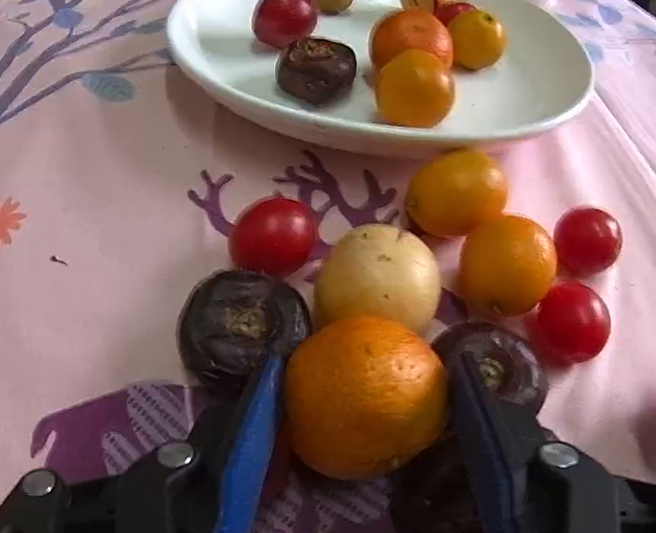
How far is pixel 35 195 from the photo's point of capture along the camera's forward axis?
0.191 meters

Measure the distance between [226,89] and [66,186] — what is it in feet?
0.293

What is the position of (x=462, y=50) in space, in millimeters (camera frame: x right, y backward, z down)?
(76, -244, -125)

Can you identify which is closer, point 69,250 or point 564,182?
point 69,250

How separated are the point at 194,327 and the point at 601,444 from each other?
14.4cm

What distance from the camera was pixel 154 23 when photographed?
0.298 metres

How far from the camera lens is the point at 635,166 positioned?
22.7 cm

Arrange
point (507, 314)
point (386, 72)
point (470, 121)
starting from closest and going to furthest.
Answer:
point (507, 314) → point (386, 72) → point (470, 121)

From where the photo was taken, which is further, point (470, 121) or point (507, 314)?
point (470, 121)

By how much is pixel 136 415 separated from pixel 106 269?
61 mm

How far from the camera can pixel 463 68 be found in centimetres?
25.9

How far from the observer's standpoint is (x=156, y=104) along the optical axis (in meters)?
0.233

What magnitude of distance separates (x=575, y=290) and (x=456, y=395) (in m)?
0.074

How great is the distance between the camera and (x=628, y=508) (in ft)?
0.209

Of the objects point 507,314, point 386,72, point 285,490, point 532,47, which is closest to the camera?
point 285,490

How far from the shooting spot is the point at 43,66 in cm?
25.8

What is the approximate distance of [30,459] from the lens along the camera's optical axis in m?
0.127

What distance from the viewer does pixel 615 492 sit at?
0.062m

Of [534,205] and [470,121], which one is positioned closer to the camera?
[534,205]

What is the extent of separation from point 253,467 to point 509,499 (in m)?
0.050

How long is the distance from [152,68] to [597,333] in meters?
0.274

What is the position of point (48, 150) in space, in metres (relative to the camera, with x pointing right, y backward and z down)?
(-0.148, -0.210, -0.059)

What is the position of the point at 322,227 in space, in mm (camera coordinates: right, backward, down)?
(-2, -189, -16)
